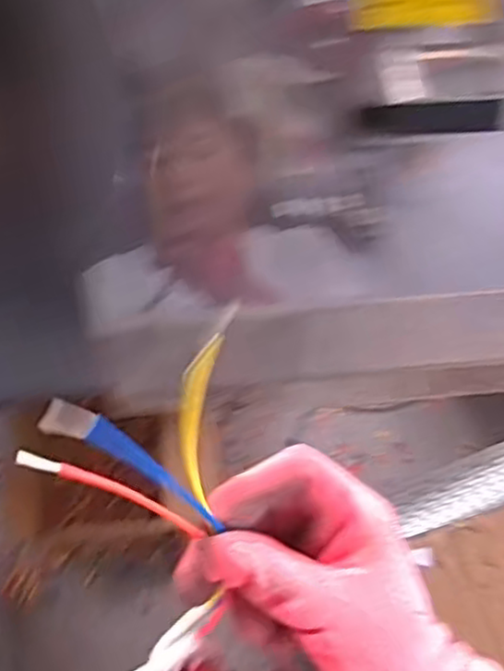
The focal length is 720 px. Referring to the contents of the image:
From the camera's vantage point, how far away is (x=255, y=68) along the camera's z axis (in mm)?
724

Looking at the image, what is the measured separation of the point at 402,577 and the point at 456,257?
51.8 cm

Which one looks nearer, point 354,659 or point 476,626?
point 354,659

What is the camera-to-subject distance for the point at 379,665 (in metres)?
0.273

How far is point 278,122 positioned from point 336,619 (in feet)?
1.896

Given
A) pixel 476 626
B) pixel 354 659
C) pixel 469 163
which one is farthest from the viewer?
pixel 476 626

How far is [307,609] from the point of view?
0.272 m

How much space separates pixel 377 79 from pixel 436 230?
0.158m

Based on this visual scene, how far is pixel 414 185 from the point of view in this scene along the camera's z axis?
2.451 feet

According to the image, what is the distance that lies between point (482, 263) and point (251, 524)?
0.538 meters

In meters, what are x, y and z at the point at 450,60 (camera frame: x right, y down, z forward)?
(0.190, -0.262, 0.725)

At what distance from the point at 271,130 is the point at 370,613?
576mm

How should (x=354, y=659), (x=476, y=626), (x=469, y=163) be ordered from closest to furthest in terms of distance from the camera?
(x=354, y=659) < (x=469, y=163) < (x=476, y=626)

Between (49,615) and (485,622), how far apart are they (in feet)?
2.478

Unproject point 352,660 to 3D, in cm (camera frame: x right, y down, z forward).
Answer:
(3.9, 12.6, 27.2)

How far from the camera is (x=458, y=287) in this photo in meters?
0.763

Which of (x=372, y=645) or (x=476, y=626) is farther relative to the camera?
(x=476, y=626)

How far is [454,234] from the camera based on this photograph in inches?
29.47

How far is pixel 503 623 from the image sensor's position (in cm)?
117.0

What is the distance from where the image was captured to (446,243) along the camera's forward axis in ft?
2.481

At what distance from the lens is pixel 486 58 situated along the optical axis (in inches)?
28.61

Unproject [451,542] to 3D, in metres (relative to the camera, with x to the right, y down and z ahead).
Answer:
(0.343, 0.356, 1.231)

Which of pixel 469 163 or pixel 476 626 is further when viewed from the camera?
pixel 476 626
